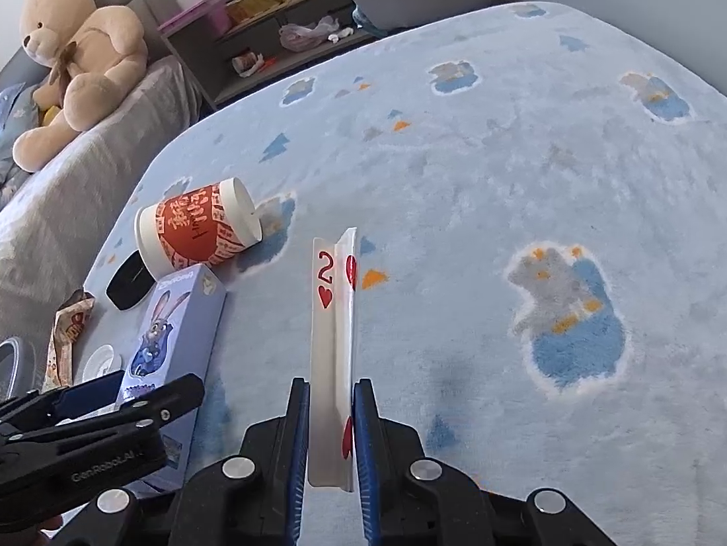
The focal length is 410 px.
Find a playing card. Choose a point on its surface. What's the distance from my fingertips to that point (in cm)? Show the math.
Where the fingertips would meet: pixel (335, 401), depth ≈ 12.9 cm
Playing card: pixel (332, 259), depth ≈ 13.4 cm
Forward = object depth - fingertip depth = 13.4 - 12.9 = 0.5 cm
Right of the fingertips ≈ -0.1 cm
Down from the fingertips ≈ -4.6 cm
Straight-line distance = √(forward² + right² + down²) = √(0.5² + (-0.1)² + (-4.6)²) = 4.6 cm
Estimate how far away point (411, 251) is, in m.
0.235
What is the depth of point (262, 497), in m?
0.072
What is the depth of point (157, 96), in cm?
125.6
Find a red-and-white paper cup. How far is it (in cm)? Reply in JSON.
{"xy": [207, 224], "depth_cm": 27.2}
